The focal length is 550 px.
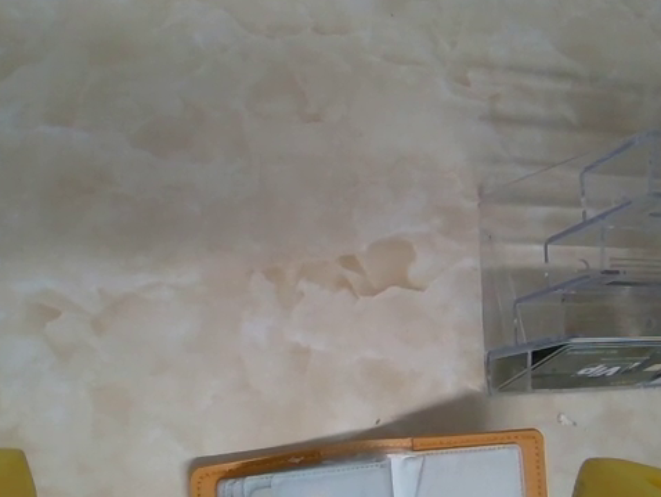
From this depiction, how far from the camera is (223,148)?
0.243m

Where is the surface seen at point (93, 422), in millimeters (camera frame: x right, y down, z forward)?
(-95, 70, 209)

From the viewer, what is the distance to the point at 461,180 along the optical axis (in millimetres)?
282

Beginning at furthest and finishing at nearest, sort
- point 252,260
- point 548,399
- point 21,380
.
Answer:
point 548,399, point 252,260, point 21,380

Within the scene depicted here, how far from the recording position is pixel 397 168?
271 mm

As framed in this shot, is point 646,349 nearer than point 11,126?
No

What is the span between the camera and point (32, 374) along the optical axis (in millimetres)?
204

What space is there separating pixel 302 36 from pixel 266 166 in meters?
0.067

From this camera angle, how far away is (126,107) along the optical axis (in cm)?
23.1

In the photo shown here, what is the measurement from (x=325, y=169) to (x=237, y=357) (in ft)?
0.314

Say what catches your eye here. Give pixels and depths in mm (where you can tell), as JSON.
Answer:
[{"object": "black card", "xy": [613, 362], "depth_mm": 254}, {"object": "clear plastic tray", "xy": [620, 265]}]

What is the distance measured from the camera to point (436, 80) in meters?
0.285

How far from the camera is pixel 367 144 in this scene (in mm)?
267

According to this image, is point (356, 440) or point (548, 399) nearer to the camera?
point (356, 440)

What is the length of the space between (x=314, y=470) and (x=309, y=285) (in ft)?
0.262

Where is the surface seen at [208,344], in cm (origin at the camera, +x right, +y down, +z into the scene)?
(-5.2, 4.1, 22.9)

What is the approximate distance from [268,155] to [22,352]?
0.132 meters

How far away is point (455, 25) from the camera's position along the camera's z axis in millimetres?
293
